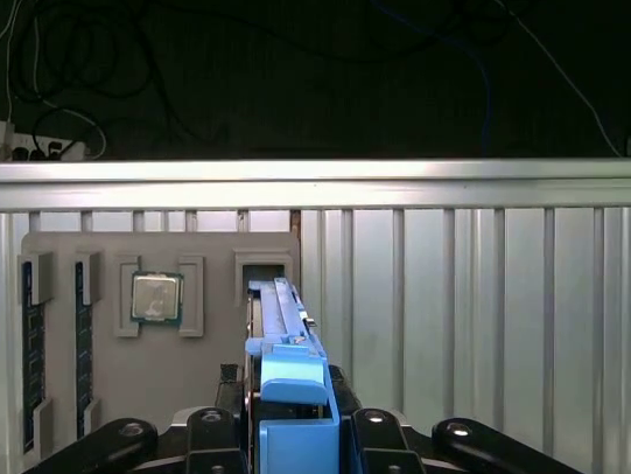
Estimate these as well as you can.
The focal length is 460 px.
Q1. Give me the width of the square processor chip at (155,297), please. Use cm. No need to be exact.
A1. about 4 cm

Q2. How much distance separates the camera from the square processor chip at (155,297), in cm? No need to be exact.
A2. about 33 cm

